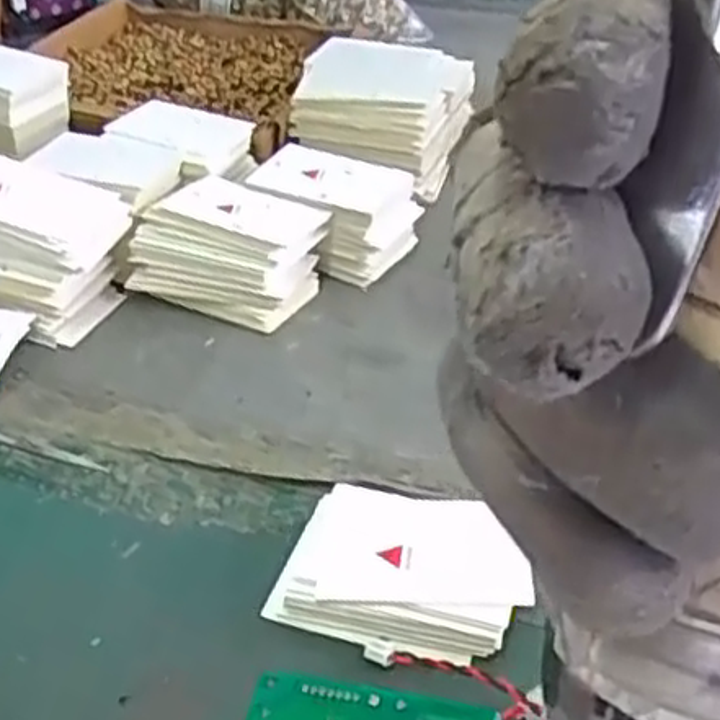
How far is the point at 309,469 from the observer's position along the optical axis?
0.470 metres

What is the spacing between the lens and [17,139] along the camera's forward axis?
64.2 centimetres

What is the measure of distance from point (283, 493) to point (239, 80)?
1.228 ft

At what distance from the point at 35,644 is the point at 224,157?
32.4 cm

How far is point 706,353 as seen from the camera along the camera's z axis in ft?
0.404

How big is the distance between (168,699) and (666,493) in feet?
1.016

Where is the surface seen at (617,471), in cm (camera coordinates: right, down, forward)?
(2.8, 1.2, 11.7)

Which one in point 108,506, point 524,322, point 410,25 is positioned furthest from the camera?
point 410,25

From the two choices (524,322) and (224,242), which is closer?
(524,322)

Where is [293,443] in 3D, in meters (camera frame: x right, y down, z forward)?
(-0.031, 0.039, 0.489)

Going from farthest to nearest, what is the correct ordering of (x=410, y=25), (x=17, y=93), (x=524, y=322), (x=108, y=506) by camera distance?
1. (x=410, y=25)
2. (x=17, y=93)
3. (x=108, y=506)
4. (x=524, y=322)

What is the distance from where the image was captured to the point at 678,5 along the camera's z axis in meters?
0.114

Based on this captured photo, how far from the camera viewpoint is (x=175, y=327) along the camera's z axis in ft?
1.834

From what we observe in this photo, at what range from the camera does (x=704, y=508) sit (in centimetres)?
11.3

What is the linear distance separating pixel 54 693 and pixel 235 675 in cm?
6.7

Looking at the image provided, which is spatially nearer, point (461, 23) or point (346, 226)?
point (346, 226)

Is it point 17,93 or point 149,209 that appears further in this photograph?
point 17,93

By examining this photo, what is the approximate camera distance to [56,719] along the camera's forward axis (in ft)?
1.242

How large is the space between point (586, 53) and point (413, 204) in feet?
1.682

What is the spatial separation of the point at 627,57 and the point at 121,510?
1.284 feet

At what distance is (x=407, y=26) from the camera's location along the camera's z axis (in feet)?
2.837

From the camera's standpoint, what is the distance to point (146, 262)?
567 mm

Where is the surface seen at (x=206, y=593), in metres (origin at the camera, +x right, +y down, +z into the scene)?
(-0.061, 0.093, 0.422)
